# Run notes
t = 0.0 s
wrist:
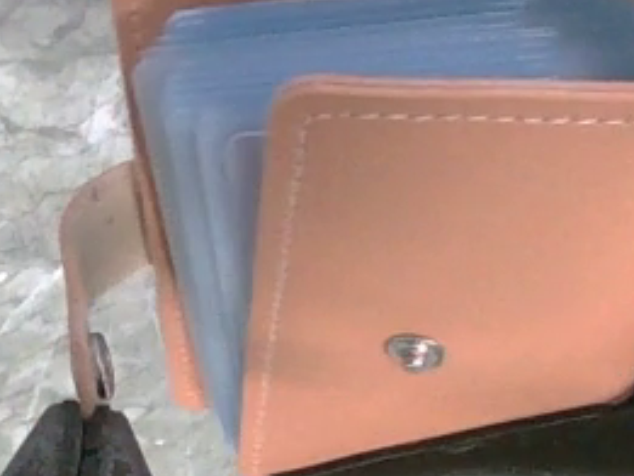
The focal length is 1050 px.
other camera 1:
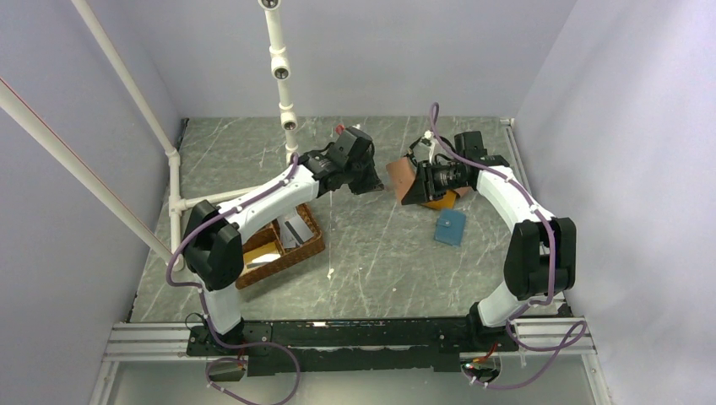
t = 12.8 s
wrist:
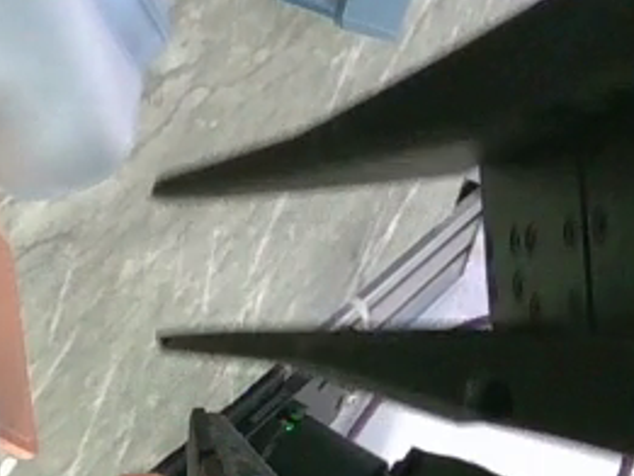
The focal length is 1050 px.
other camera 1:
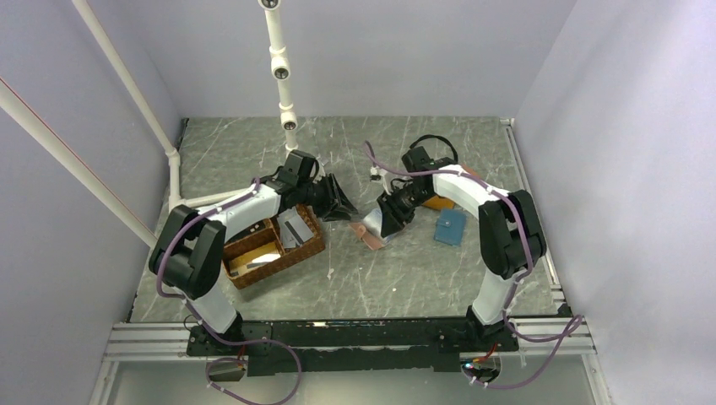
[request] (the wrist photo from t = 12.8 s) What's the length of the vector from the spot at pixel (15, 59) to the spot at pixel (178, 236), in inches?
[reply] That's roughly 7.0 inches.
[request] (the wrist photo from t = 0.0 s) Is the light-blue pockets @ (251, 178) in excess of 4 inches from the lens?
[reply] Yes
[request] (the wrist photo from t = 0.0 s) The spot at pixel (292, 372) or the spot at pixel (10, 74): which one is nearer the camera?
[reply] The spot at pixel (292, 372).
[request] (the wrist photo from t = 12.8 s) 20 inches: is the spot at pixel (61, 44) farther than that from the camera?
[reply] No
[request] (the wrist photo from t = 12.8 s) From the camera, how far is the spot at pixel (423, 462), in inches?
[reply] Close to 20.9 inches.
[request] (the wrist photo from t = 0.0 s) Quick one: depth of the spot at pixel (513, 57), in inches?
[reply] It's 5.5 inches away.
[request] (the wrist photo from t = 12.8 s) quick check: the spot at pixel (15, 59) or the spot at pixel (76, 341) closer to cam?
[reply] It's the spot at pixel (15, 59).
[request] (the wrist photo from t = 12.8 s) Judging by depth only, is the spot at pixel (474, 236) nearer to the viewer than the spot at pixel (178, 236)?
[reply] No
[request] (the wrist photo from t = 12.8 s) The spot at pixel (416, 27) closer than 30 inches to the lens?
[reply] Yes
